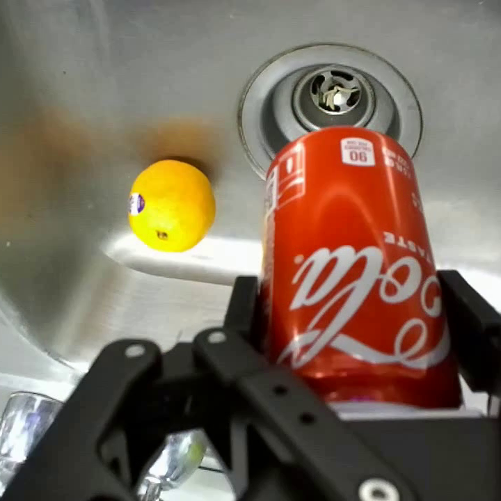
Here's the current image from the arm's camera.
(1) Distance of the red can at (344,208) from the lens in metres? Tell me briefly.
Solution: 0.146 m.
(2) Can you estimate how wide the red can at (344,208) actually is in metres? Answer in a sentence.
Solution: I'd put it at 0.050 m.
